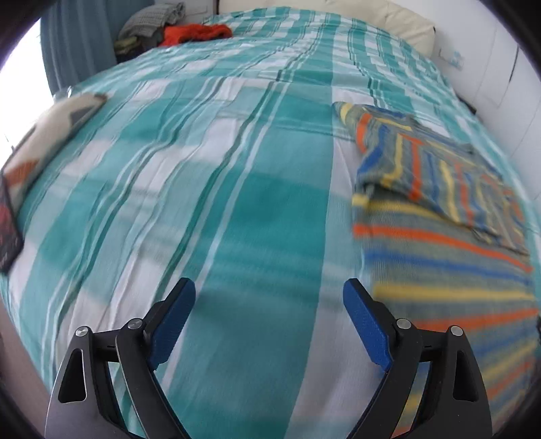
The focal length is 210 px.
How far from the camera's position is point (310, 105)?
9.58 inches

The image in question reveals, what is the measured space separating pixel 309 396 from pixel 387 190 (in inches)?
6.76

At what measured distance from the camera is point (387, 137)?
20.9 cm

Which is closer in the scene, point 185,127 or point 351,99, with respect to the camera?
point 185,127

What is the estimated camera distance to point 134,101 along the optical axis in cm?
25.7

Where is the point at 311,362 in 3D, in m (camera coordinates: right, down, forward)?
(0.025, 0.077, 0.097)

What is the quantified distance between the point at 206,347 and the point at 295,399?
5.8cm

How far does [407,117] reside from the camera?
0.249 meters

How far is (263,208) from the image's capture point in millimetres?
152

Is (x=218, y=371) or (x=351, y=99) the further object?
(x=351, y=99)

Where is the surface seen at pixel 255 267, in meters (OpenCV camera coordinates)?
(-0.007, 0.027, 0.127)

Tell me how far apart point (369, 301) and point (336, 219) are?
0.077 m

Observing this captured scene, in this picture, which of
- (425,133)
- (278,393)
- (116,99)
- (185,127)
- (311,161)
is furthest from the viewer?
(116,99)

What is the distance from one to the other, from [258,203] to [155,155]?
0.122 meters

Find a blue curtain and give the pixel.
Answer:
(78, 44)

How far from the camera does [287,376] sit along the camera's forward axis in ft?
0.302

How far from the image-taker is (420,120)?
26.8 cm

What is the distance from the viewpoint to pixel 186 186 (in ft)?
0.522
